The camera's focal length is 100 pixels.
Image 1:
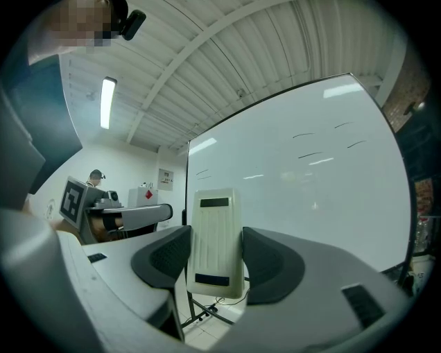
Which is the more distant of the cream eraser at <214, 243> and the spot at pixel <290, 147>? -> spot at pixel <290, 147>
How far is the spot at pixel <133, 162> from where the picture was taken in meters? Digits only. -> 2.080
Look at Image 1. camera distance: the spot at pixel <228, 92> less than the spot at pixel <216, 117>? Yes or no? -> yes
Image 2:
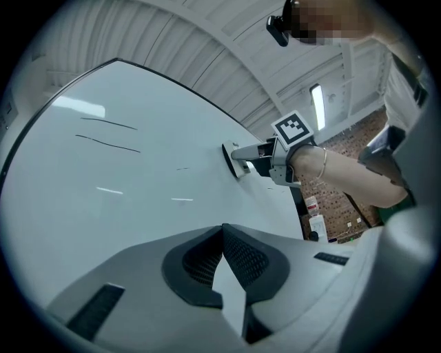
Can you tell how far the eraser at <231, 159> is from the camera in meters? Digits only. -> 0.269
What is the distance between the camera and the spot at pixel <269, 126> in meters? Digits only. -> 1.895
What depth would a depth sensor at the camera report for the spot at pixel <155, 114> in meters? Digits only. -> 0.181
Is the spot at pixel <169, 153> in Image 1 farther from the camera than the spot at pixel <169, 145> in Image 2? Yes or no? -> yes
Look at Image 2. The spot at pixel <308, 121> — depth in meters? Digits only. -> 1.650
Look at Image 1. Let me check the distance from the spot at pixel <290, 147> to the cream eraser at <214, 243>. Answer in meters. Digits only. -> 0.413
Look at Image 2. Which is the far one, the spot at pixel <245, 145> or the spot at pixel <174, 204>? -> spot at pixel <245, 145>
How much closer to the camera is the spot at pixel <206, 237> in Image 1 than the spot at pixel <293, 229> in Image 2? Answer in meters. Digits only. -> 0.366
